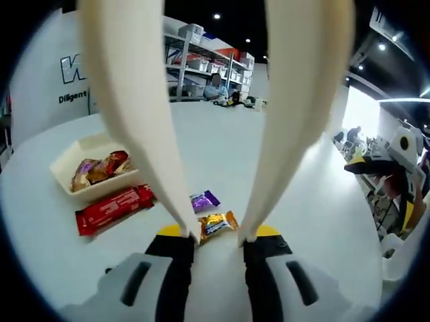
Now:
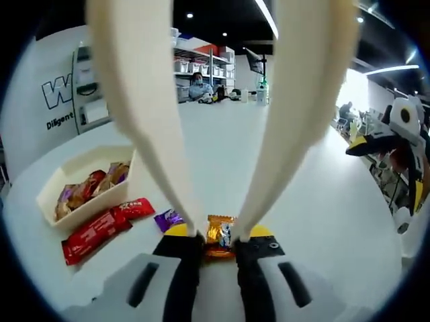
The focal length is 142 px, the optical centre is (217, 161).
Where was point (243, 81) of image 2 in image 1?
[259, 90]
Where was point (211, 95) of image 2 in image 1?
[226, 99]
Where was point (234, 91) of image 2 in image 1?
[248, 98]
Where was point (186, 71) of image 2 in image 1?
[204, 70]
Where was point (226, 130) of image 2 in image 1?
[240, 135]
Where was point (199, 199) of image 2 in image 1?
[215, 191]
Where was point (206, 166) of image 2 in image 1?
[221, 164]
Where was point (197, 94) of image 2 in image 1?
[212, 94]
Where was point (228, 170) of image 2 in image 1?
[240, 170]
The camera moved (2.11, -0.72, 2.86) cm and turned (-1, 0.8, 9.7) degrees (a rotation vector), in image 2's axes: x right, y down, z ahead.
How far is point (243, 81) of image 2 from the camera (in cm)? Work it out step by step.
Match in image 1: (259, 90)
Lens distortion: too large to triangulate
Estimated depth ≈ 407.7 cm
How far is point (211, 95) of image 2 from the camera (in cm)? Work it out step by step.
Match in image 1: (226, 99)
Lens distortion: too large to triangulate
Estimated depth ≈ 101.6 cm
